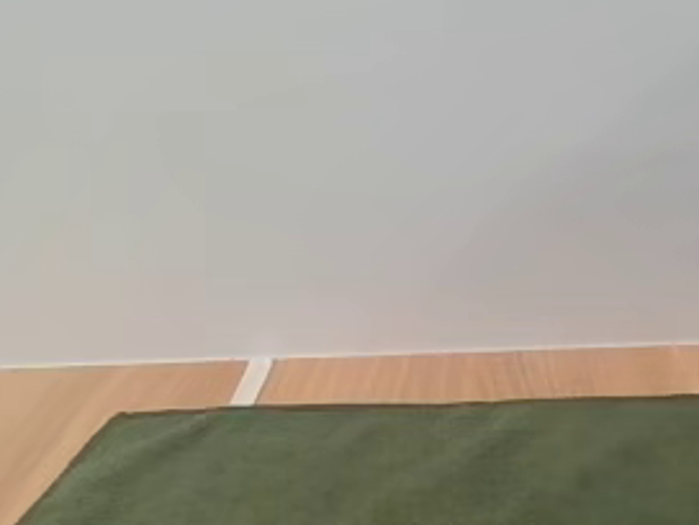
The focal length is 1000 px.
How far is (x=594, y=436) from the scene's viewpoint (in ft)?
1.32

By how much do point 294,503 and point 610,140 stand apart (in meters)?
0.21

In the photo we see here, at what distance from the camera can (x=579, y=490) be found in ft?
1.21

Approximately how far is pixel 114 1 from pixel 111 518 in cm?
21.3

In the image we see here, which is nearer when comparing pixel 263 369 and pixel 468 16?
pixel 468 16

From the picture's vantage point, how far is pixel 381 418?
443mm

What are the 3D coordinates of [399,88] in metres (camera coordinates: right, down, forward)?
(0.023, -0.074, 0.449)

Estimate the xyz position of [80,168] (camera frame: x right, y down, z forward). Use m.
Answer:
(-0.118, -0.040, 0.492)

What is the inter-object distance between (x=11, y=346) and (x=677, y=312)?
13.06 inches

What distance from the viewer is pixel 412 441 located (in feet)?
1.38

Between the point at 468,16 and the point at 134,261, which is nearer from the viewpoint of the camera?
the point at 468,16

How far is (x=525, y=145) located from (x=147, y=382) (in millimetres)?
215

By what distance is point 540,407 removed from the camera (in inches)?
16.95

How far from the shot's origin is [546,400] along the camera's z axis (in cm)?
43.7

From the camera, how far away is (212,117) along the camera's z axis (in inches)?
18.50

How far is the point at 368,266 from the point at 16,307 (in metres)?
0.18

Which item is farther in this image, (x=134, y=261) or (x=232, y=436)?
(x=134, y=261)

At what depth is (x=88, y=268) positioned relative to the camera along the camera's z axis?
1.685ft

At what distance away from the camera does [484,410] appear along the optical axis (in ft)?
1.43

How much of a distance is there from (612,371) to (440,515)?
0.433 ft

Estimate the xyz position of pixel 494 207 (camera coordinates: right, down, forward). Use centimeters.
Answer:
(6.7, -2.5, 46.4)
